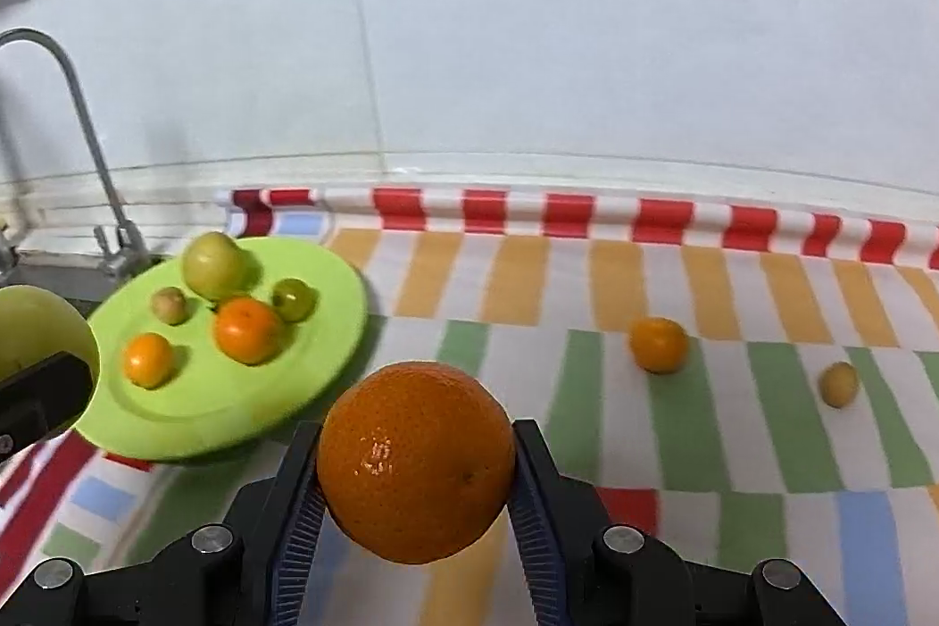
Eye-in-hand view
From the camera's view, which way should the yellow-green round fruit at <13, 327> be slid if it is meant to get closer to the large round orange at <415, 447> sideways: left or right? Right.
In a re-render with exponential distance fog, which would show stronger contrast, the yellow-green round fruit at <13, 327> or the small orange fruit at <658, 343>? The yellow-green round fruit.
With equal real widths, which would appear wider in the image: the small orange fruit at <658, 343> or the large round orange at <415, 447>? The large round orange.
If you edit the photo so the large round orange at <415, 447> and the yellow-green round fruit at <13, 327> trade places, would the large round orange at <415, 447> then be on the right or left of the yellow-green round fruit at <13, 327>? Left.
If a grasp were aimed at the exact centre of this view, on which side of the small orange fruit at <658, 343> would the gripper close, right or left? Left.
In a per-half count of items, which half's total, left or right, does the small orange fruit at <658, 343> not add to? Left.
